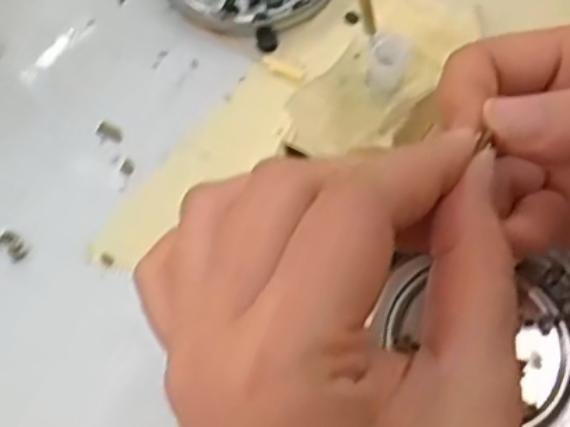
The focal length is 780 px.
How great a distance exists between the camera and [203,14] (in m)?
0.319

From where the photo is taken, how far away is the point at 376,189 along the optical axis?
16.1 centimetres

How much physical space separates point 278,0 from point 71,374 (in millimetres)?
163

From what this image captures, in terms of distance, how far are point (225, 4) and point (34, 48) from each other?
0.079m

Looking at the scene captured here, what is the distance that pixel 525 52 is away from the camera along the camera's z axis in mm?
223

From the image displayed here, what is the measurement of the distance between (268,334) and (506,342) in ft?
0.182

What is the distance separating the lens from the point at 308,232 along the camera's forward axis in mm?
159

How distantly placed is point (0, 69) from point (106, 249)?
95 millimetres

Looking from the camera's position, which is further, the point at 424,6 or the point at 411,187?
the point at 424,6

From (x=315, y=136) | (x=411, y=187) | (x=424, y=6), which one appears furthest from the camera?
(x=424, y=6)

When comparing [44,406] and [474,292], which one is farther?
[44,406]

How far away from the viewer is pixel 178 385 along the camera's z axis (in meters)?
0.162

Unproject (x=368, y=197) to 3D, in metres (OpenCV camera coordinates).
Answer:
(0.017, -0.003, 0.159)

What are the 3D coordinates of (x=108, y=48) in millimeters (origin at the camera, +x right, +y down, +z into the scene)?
(-71, -67, 315)

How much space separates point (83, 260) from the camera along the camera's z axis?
0.909 ft

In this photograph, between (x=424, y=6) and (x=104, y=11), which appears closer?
(x=424, y=6)

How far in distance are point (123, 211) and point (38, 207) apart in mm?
31

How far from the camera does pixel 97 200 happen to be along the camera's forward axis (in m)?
0.287

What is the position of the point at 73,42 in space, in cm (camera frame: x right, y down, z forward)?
(-8.6, -7.0, 31.9)

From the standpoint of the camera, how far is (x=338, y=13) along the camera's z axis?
313mm

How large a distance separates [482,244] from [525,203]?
57 millimetres

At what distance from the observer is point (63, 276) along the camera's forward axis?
0.904 feet

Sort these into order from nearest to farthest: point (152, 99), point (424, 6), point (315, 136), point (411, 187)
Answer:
point (411, 187)
point (315, 136)
point (424, 6)
point (152, 99)
